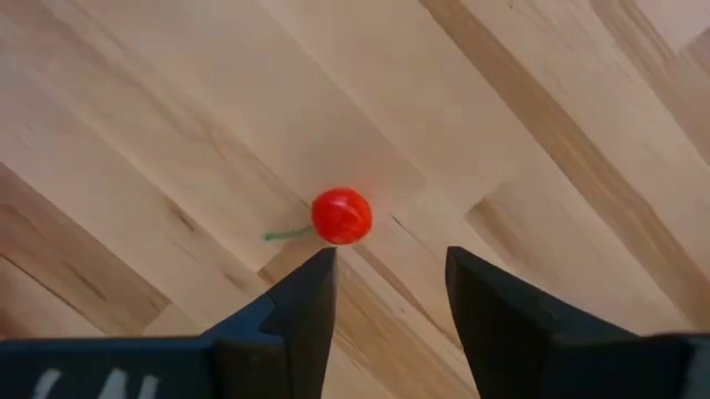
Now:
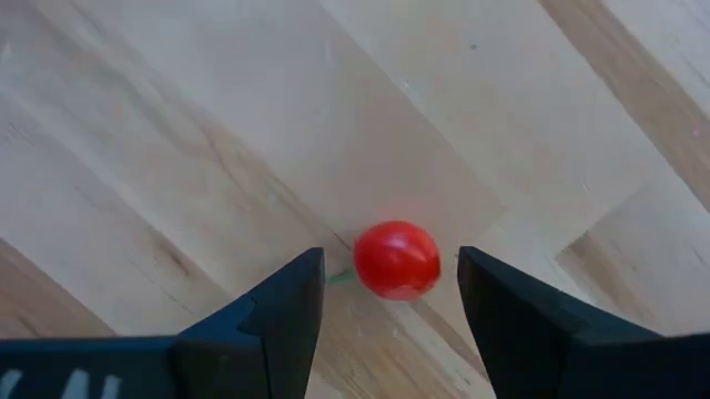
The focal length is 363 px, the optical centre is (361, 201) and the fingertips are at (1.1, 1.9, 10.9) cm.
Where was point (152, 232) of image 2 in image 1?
[163, 197]
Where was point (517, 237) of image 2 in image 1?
[434, 201]
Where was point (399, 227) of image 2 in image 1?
[343, 191]
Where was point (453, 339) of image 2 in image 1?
[387, 275]
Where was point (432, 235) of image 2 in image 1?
[366, 199]
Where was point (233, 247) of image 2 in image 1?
[225, 208]
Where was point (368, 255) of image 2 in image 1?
[322, 212]
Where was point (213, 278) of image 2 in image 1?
[212, 233]
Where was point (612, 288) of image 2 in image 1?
[506, 240]
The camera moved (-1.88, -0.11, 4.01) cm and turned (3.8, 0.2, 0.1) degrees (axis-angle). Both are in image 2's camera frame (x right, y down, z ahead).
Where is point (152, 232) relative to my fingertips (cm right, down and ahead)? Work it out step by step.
In image 1: (163, 197)
Lens distortion: small, but there's too little parallax to triangulate reliably
Depth by eye ≈ 12.3 cm
Right of the camera = (x - centre x) · depth / focal length = (152 - 361) · 12.3 / 363 = -7.1 cm
Down from the camera = (y - centre y) · depth / focal length = (232 - 201) · 12.3 / 363 = 1.1 cm
From the fingertips = (right, down, depth) - fingertips = (-7.1, 1.1, 12.3) - (1.1, 1.9, 10.9) = (-8.2, -0.8, 1.4) cm
Is that point where the fingertips would close? no
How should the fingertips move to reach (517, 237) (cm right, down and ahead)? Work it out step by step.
In image 1: (434, 201)
Lens distortion: small
With the camera's turn undone = (434, 201) rotated by (-3.8, -0.2, -0.1) degrees = (433, 225)
Disparity in x = 433 - 517 = -84 px
Pixels from centre = 433 - 361 = 72 px
Depth = (focal length · move right - pixels from centre · move ahead) / disparity = (363 · (-1.88) - 72 · 4.01) / (-84) = (-682.44 - 288.72) / (-84) = -971.16 / (-84) = 11.6 cm
Right of the camera = (x - centre x) · depth / focal length = (517 - 361) · 11.6 / 363 = 5.0 cm
Down from the camera = (y - centre y) · depth / focal length = (237 - 201) · 11.6 / 363 = 1.2 cm
From the fingertips = (right, down, depth) - fingertips = (5.0, 1.2, 11.6) - (1.1, 1.9, 10.9) = (3.9, -0.7, 0.7) cm
Is that point where the fingertips would close? maybe
